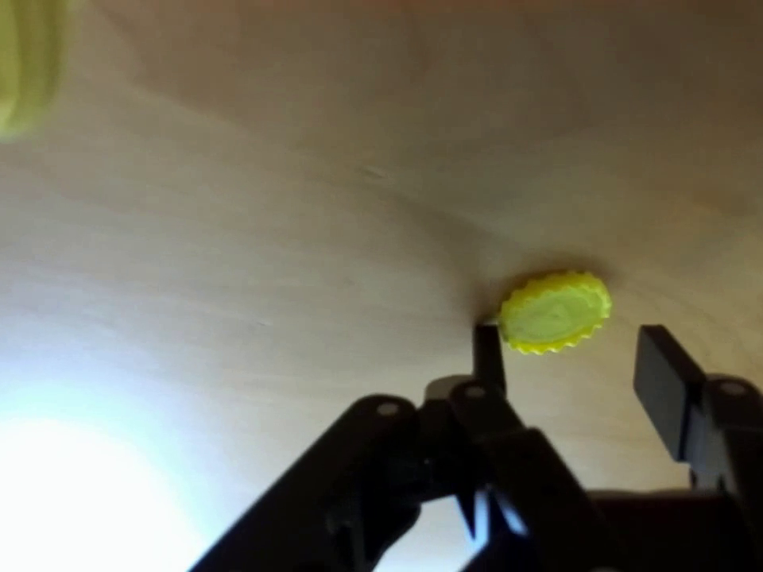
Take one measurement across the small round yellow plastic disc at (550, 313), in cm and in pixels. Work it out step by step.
True size ≈ 3.0 cm
Edges: (500, 331), (608, 293)
Size in the image = √((608 - 500)² + (331 - 293)²) = 114 px
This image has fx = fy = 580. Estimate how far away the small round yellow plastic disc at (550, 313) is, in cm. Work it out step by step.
Distance = focal length × true size / size in the image = 580 × 3.0 / 114 = 15.3 cm
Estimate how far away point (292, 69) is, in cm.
9.3
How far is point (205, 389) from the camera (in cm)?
15.9
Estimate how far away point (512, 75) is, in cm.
10.3
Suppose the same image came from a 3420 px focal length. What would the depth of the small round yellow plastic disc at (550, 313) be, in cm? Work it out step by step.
Distance = focal length × true size / size in the image = 3420 × 3.0 / 114 = 90.0 cm
